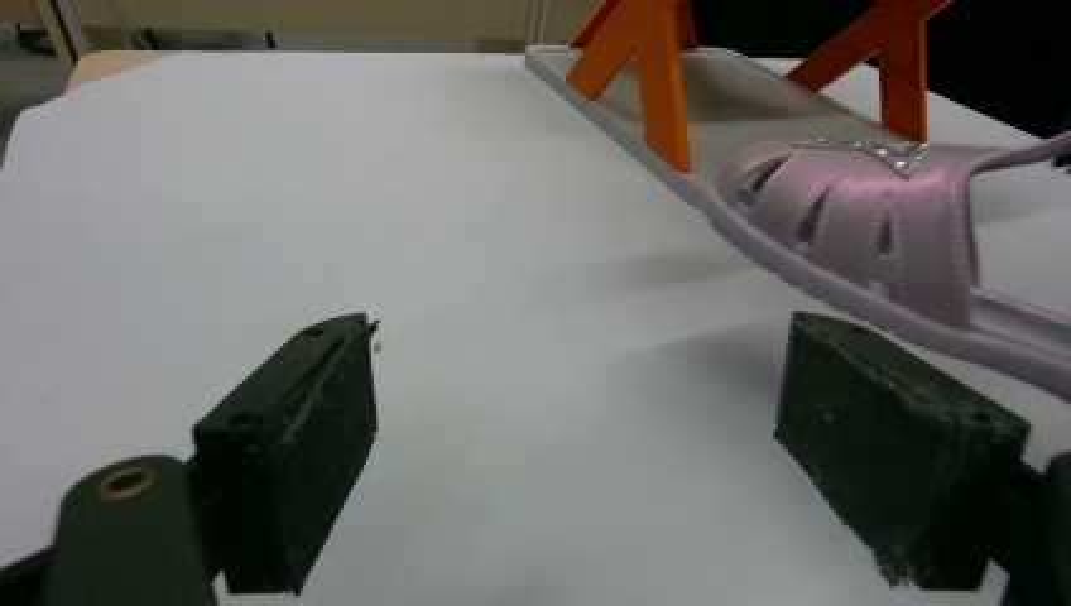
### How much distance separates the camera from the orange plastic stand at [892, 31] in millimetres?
419

